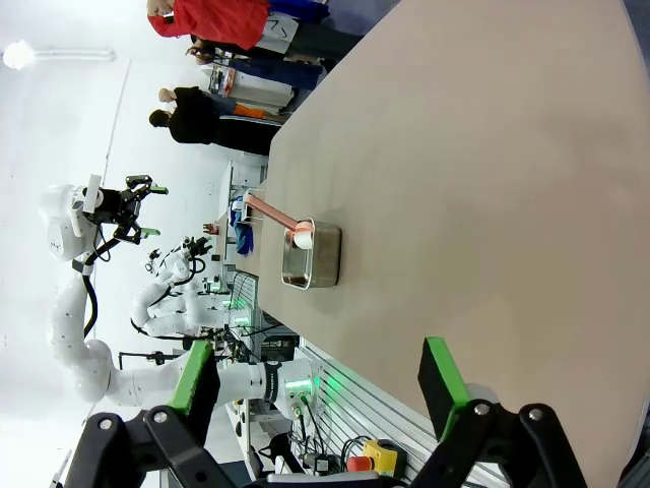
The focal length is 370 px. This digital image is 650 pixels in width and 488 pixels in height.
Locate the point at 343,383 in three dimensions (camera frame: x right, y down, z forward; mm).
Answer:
(44, 344, 909)

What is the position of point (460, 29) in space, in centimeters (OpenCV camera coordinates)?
(16.3, -26.7, 37.3)

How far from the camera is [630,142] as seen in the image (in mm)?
195

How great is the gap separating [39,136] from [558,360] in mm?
6365

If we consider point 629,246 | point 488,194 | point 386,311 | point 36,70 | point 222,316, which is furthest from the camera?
point 36,70

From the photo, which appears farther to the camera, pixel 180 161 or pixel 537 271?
pixel 180 161

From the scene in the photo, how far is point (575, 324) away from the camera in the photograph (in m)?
0.23

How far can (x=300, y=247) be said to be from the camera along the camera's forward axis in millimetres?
745

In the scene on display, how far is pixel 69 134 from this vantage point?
450.4cm

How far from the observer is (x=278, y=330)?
2182mm

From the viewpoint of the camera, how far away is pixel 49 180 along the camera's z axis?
4394 mm

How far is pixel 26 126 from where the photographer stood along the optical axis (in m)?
4.13

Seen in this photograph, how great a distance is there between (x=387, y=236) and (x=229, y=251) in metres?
3.72

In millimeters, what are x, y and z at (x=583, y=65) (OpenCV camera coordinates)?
(214, -153, 226)

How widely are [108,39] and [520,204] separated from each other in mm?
6161

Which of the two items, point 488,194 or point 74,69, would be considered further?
point 74,69

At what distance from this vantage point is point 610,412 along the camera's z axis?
0.19 meters

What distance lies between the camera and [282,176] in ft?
3.50

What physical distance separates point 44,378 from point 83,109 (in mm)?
4256

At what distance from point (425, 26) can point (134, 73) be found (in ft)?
19.92

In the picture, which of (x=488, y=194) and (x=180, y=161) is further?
(x=180, y=161)

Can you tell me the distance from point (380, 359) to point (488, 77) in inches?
14.98

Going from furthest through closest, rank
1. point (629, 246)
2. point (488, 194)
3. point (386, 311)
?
point (386, 311)
point (488, 194)
point (629, 246)
